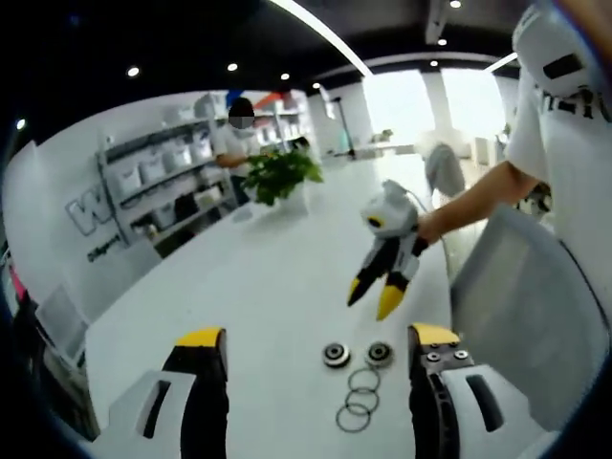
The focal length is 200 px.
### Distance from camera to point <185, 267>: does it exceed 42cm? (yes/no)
yes

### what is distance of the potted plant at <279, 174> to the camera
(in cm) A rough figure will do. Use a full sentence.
The distance between the lens and the potted plant at <279, 174> is 81cm.

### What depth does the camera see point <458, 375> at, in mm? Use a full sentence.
The estimated depth of point <458, 375> from the camera is 49mm.

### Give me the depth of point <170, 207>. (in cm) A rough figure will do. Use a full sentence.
In this image, the depth of point <170, 207> is roughly 187cm.

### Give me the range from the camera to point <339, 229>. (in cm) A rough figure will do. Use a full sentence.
The camera is separated from point <339, 229> by 67cm.

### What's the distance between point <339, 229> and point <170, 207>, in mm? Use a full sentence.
Between point <339, 229> and point <170, 207>, the distance is 2087mm.

